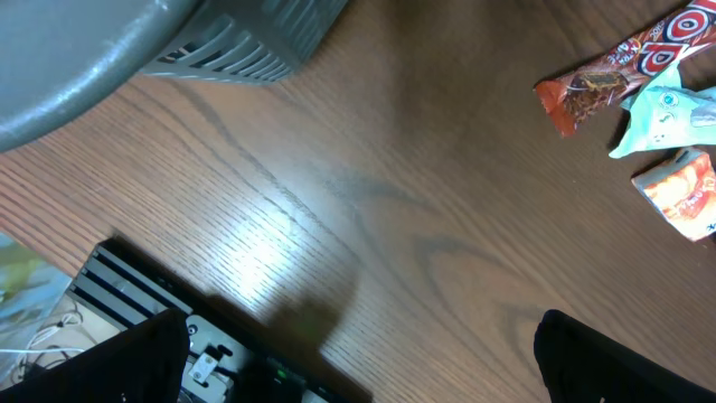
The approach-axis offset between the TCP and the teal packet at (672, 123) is 21.2 cm.
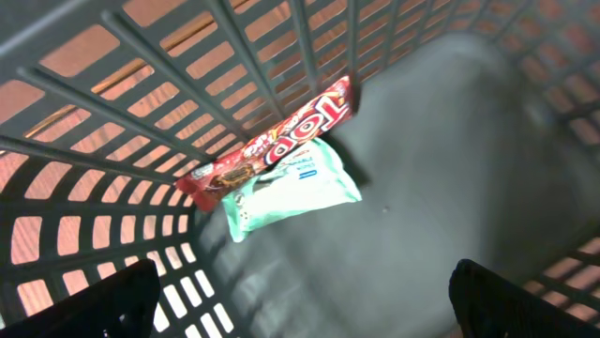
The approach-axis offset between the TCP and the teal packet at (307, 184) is 16.3 cm.
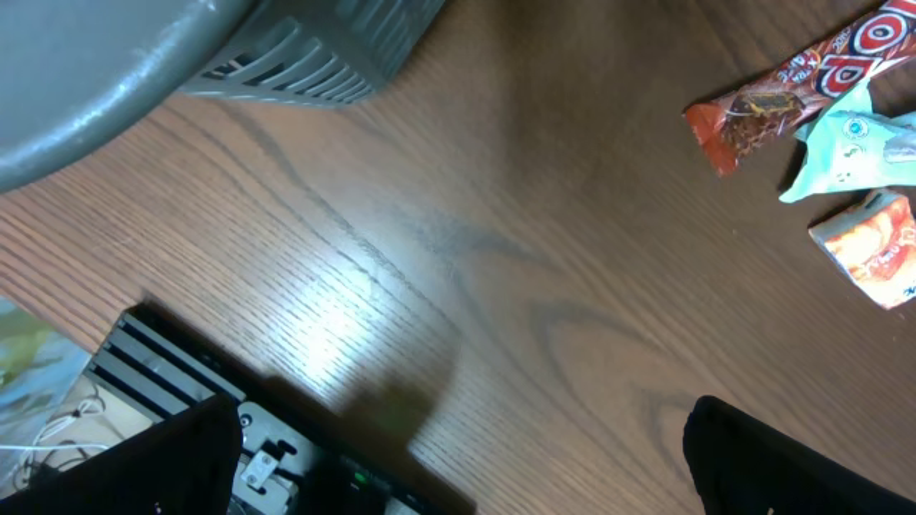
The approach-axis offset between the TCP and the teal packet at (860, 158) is 21.1 cm.
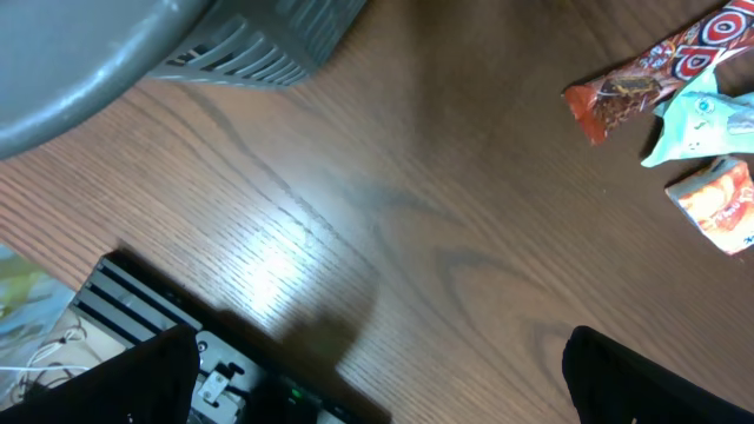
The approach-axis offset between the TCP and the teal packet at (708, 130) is 21.1 cm.
